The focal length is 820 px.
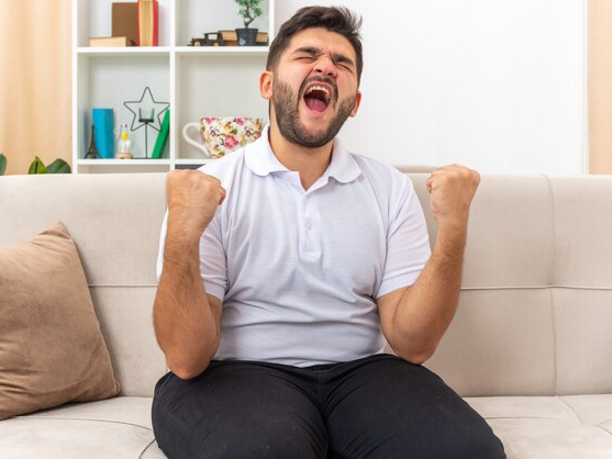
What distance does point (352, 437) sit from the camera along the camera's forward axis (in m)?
1.38

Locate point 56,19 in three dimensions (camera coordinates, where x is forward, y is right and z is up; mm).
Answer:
(3553, -1079, 910)

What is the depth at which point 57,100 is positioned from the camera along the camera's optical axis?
3.56 m

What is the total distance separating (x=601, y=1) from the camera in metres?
3.42

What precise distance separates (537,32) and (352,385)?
2566 mm

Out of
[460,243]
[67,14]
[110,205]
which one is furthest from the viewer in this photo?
[67,14]

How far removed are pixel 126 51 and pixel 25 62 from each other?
0.50 metres

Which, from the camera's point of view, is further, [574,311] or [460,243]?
[574,311]

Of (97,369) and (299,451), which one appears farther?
(97,369)

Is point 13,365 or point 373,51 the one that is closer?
point 13,365

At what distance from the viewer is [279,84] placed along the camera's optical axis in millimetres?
1731

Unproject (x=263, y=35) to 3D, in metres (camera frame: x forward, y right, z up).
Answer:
(3.39, -0.18, 0.80)

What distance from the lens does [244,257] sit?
5.21 feet

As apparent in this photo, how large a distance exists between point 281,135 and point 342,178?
15 centimetres

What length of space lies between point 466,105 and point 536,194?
177cm

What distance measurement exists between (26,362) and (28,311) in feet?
0.32

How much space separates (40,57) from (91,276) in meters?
2.06

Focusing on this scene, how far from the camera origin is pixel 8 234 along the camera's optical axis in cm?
181

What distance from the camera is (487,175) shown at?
1.91 m

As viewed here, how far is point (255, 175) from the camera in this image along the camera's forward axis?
166 centimetres

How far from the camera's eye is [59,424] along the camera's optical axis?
4.92 feet

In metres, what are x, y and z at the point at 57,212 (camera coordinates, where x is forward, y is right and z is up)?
(1.81, -0.55, 0.04)

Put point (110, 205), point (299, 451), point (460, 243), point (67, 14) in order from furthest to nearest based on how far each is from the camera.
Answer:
1. point (67, 14)
2. point (110, 205)
3. point (460, 243)
4. point (299, 451)
